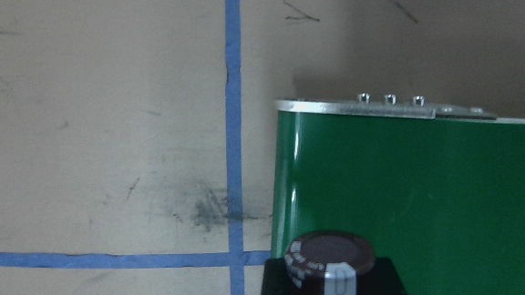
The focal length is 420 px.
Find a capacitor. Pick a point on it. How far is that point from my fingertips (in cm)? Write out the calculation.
Where the fingertips would meet: at (326, 284), depth ≈ 16.0 cm
Capacitor: at (331, 263), depth ≈ 13.5 cm
Forward = object depth - fingertip depth = 13.5 - 16.0 = -2.5 cm
Right of the fingertips ≈ 0.0 cm
Down from the fingertips ≈ -1.6 cm
Total distance = sqrt(forward^2 + right^2 + down^2) = sqrt((-2.5)^2 + 0.0^2 + (-1.6)^2) = 3.0 cm
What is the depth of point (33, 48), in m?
0.277
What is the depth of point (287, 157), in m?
0.218
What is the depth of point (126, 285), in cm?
29.8
